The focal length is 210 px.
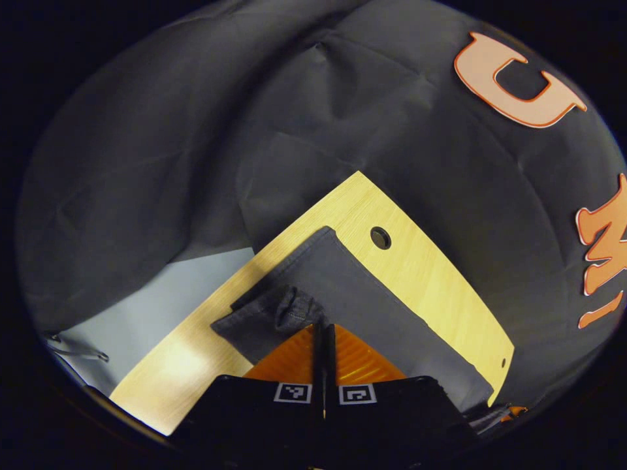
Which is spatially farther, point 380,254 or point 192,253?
point 192,253

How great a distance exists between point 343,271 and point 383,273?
98 millimetres

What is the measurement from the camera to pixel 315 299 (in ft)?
0.984

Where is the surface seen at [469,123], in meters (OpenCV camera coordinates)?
(0.300, -0.256, 0.266)

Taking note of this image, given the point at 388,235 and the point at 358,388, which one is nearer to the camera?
the point at 358,388

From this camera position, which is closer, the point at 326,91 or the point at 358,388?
the point at 358,388

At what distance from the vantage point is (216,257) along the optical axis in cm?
105.3

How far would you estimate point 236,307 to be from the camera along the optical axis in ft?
0.805

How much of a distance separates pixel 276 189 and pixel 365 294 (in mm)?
518

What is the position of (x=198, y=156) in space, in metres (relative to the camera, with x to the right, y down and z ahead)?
(-0.302, -0.231, 0.454)

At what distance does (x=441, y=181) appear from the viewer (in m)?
0.396

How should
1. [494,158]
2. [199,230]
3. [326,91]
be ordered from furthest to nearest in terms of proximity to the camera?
[199,230]
[326,91]
[494,158]

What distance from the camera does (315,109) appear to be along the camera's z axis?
43.9 cm

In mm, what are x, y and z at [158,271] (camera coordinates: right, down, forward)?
(-724, 182, 763)

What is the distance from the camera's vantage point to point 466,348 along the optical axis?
0.384 meters

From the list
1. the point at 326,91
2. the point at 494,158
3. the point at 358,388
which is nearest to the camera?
the point at 358,388

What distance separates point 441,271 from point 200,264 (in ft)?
3.500

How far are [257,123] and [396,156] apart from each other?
1.244 feet

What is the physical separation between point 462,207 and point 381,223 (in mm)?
206

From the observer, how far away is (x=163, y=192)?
1.464 ft

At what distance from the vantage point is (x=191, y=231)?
2.507ft

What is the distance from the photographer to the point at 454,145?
32.1 centimetres

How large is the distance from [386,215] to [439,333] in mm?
354
